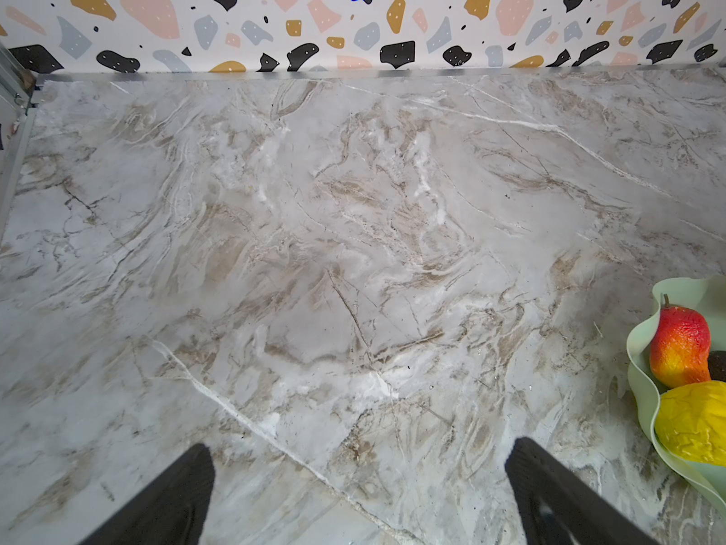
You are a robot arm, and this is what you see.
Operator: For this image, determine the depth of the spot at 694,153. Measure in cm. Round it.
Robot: 47 cm.
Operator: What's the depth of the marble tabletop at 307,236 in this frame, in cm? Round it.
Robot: 35 cm.
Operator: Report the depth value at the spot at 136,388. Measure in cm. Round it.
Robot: 27 cm.
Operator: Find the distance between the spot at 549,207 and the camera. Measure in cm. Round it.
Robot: 40 cm.
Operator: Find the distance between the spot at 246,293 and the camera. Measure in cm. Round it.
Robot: 31 cm.
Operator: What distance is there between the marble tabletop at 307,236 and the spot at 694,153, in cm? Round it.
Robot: 59 cm.
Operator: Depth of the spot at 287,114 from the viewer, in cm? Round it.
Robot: 42 cm.
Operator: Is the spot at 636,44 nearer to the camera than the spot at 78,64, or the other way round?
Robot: The spot at 78,64.
